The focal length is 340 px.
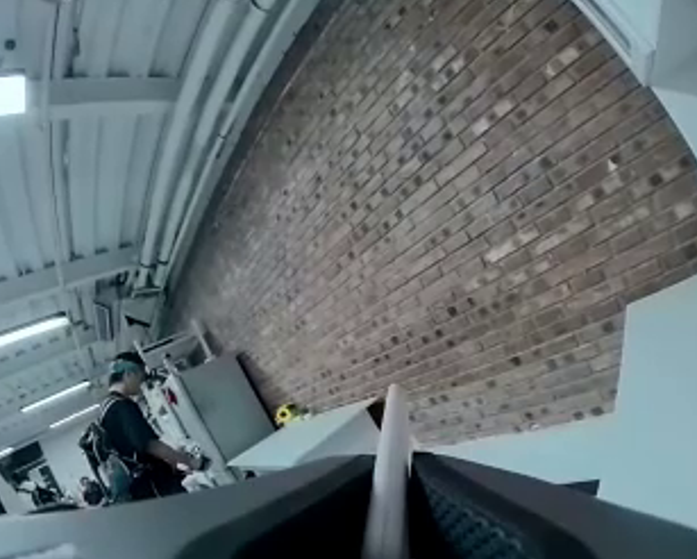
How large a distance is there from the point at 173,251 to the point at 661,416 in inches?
130.55

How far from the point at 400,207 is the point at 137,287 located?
3.028 m

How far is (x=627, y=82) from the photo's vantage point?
29.05 inches

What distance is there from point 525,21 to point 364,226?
1.051 meters

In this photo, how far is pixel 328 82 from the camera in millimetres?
1523

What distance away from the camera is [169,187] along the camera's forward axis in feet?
7.402

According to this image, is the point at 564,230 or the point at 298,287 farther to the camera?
the point at 298,287

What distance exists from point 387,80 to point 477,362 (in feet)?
4.077

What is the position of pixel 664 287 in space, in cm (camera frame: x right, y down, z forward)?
(95.6, 1.3, 79.6)

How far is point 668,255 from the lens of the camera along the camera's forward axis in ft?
2.544

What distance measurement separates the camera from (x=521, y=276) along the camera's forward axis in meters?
1.147

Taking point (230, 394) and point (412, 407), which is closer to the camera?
point (412, 407)

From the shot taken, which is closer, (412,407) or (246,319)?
(412,407)

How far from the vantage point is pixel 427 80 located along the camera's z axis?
1190 mm

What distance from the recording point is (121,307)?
373.2 cm

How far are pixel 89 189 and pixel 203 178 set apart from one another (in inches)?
37.22

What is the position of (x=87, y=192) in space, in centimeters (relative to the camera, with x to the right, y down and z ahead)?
(-197.8, -66.4, 231.8)

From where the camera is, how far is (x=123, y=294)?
3687mm

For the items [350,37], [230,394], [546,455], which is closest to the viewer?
[546,455]

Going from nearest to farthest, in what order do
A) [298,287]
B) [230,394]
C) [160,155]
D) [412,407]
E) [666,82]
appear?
1. [666,82]
2. [412,407]
3. [298,287]
4. [160,155]
5. [230,394]

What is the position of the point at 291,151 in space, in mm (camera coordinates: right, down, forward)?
(-313, -688, 1818)

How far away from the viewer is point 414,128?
128.9cm

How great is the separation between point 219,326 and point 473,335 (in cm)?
249.1
